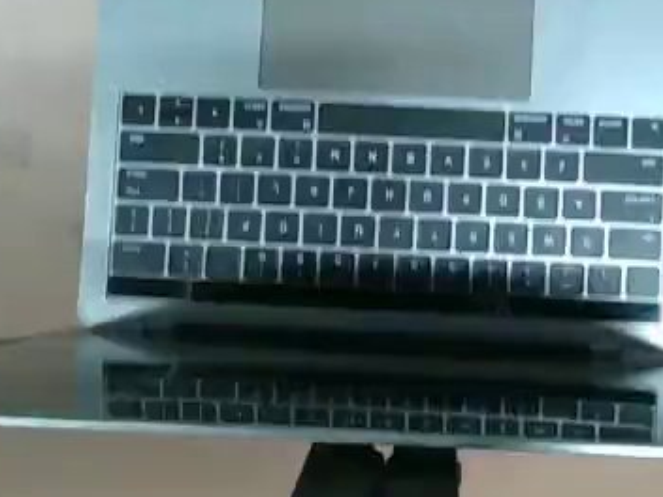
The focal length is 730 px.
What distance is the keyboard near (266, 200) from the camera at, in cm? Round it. 36 centimetres.
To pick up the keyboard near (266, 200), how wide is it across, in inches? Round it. 4 inches.
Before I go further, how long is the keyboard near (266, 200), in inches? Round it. 11 inches.
